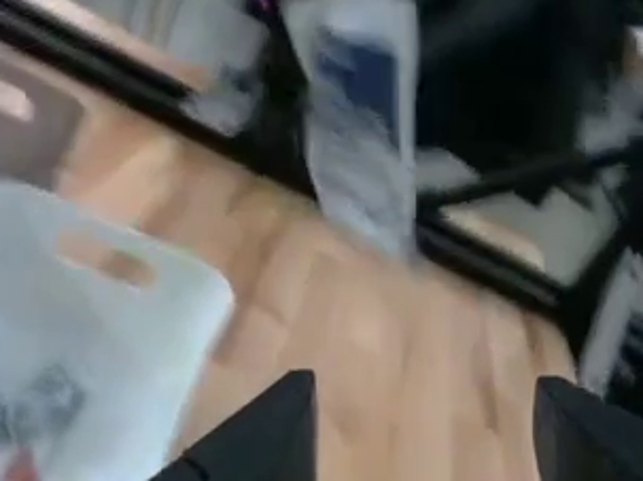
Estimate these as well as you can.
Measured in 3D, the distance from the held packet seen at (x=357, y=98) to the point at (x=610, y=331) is 59 centimeters.
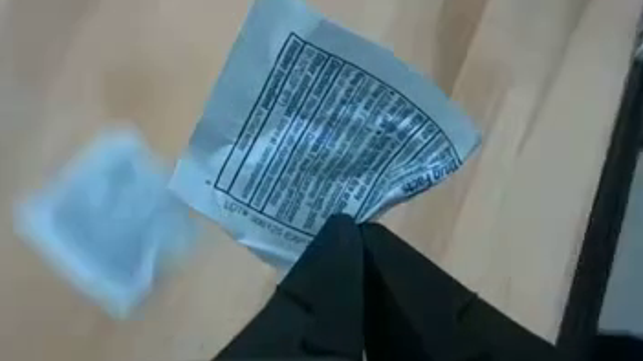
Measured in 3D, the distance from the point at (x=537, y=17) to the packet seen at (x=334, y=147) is 24 centimeters.
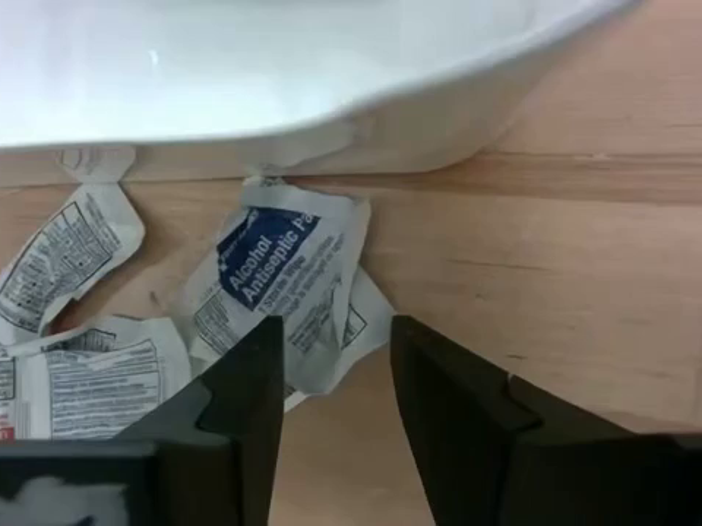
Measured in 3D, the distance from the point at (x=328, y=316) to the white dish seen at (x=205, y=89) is 7 centimeters.
